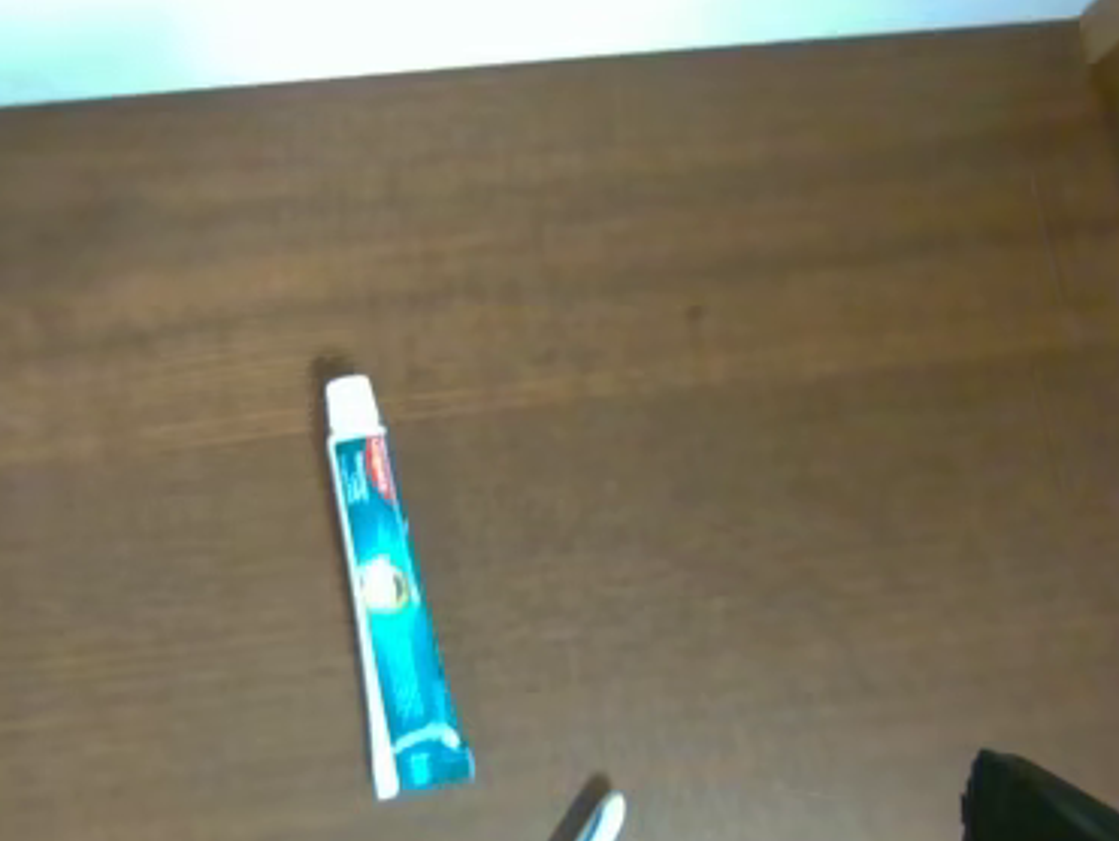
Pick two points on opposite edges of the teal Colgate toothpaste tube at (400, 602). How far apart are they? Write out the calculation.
Actual span ≈ 14.1 cm
Endpoints: (373, 394), (425, 787)
Apparent span = √((425 − 373)² + (787 − 394)²) = 396 px
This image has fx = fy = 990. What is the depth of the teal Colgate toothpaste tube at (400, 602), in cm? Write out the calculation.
Depth = focal length × actual span / apparent span = 990 × 14.1 / 396 = 35.2 cm
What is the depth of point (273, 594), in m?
0.361
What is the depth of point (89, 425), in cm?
37.2
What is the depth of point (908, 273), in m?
0.407
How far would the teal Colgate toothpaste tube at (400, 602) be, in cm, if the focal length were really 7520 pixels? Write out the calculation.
Depth = focal length × actual span / apparent span = 7520 × 14.1 / 396 = 267.8 cm
